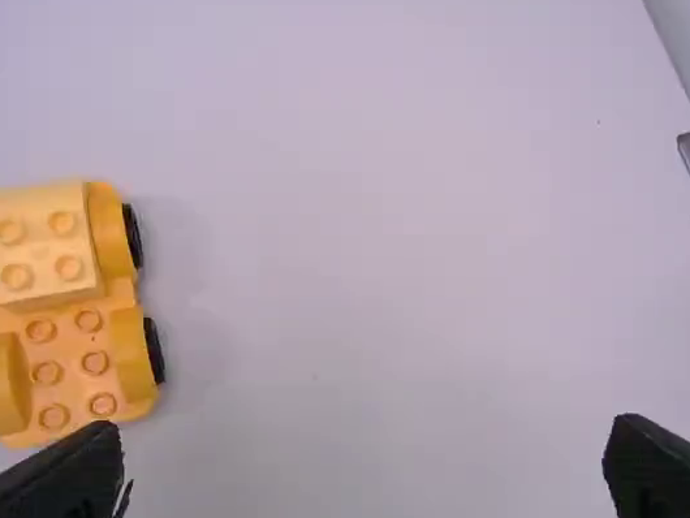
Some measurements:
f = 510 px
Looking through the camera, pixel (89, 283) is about eighteen centimetres away.
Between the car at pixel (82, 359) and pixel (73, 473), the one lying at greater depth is the car at pixel (82, 359).
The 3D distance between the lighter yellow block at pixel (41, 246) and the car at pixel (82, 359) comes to four centimetres.
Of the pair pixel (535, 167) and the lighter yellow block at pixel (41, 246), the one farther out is pixel (535, 167).
